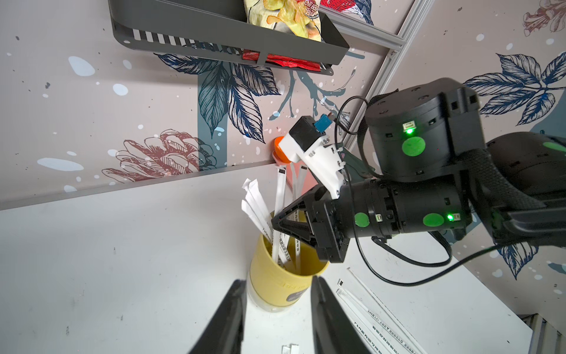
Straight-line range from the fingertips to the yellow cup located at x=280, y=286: 0.230 m.
